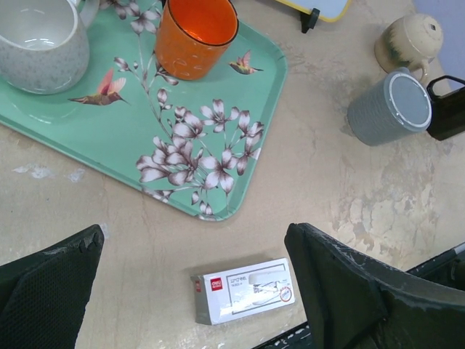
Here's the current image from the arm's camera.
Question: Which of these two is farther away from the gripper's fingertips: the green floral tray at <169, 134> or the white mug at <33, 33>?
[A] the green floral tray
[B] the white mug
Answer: B

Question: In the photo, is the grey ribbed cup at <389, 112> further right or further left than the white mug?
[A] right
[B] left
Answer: A

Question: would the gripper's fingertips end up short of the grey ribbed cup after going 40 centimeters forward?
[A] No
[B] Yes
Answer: A

